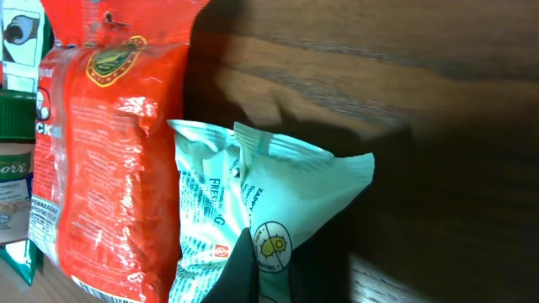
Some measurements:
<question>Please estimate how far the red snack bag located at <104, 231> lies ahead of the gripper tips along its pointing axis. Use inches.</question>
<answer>0.8</answer>
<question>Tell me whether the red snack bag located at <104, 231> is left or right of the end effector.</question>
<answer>left</answer>
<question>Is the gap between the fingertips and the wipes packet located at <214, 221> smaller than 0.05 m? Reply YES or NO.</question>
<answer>YES.</answer>
